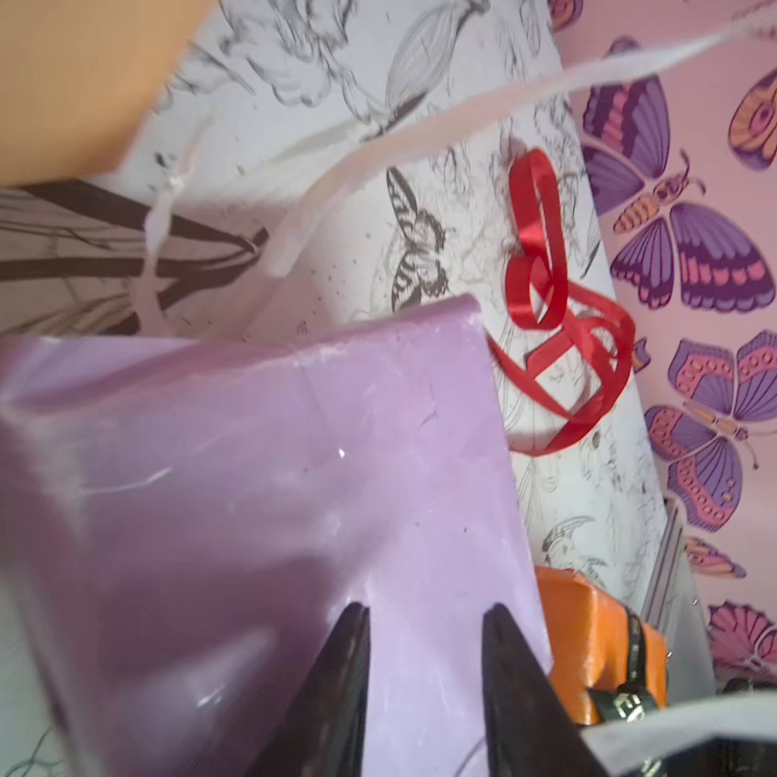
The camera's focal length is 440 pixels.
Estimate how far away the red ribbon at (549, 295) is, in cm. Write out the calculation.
Physical span ≈ 22.6 cm
Opposite edges: (511, 166), (590, 430)
Apparent span = √((590 - 511)² + (430 - 166)²) = 276 px
Depth = focal length × physical span / apparent span = 440 × 22.6 / 276 = 36.0 cm
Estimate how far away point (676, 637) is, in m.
0.54
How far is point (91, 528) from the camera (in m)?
0.07
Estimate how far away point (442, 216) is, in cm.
28.6
